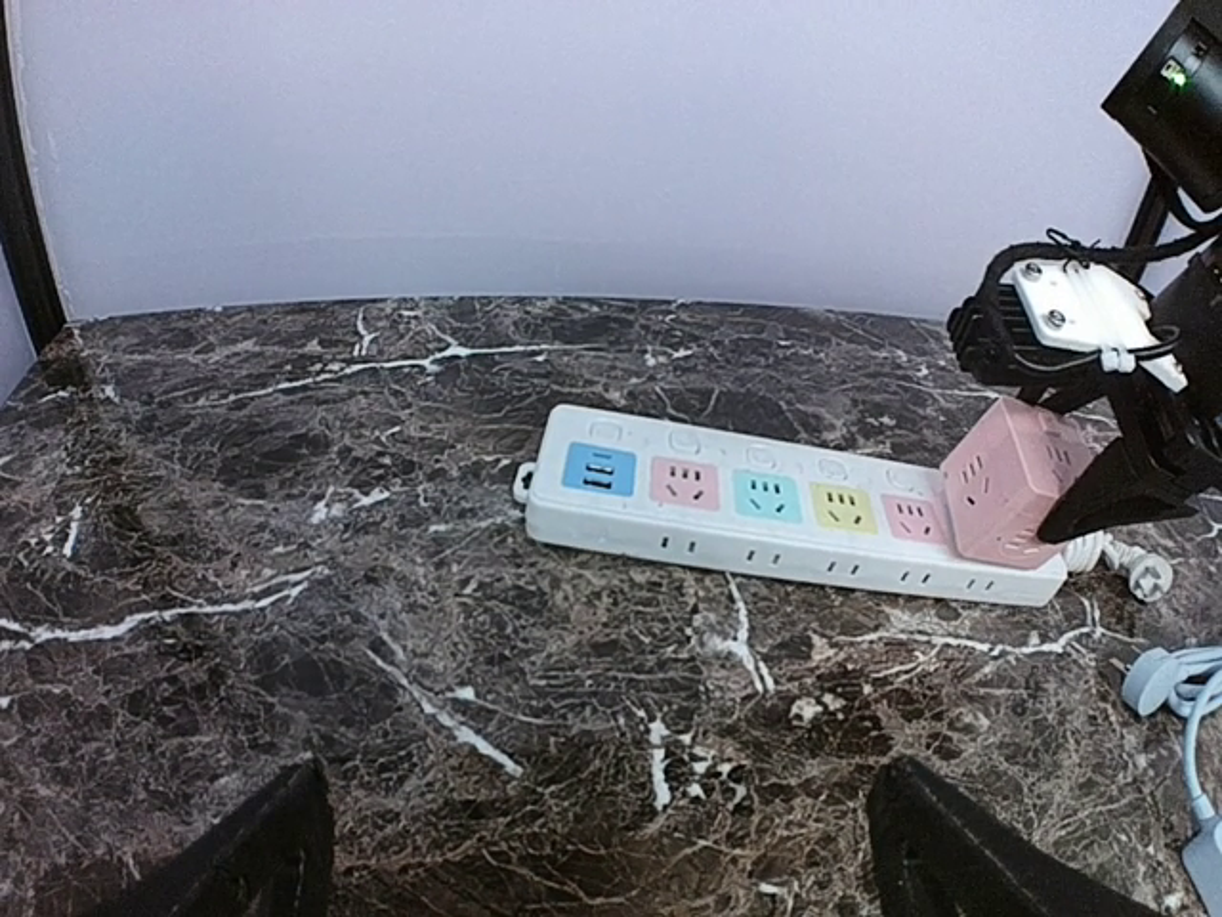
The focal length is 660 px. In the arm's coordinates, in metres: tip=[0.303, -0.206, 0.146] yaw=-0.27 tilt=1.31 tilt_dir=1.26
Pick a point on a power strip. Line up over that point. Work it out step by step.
Power strip: at (631, 486)
Where the gripper would land: below the picture
Error right in the picture ≈ 0.028 m
Error up in the picture ≈ 0.196 m
Picture right, in the arm's axes = (cos(yaw), sin(yaw)) = (cos(-0.27), sin(-0.27)) = (0.964, -0.267)
Picture up, in the arm's axes = (-sin(yaw), cos(yaw)) = (0.267, 0.964)
Move = error right * picture right + error up * picture up = 0.028 * (0.964, -0.267) + 0.196 * (0.267, 0.964) = (0.079, 0.181) m
Target = tip + move = (0.303, -0.206) + (0.079, 0.181) = (0.382, -0.025) m
Length of the move = sqrt(0.079^2 + 0.181^2) = 0.197 m
Already lined up (within 0.02 m)? 0.197 >= 0.02, so no
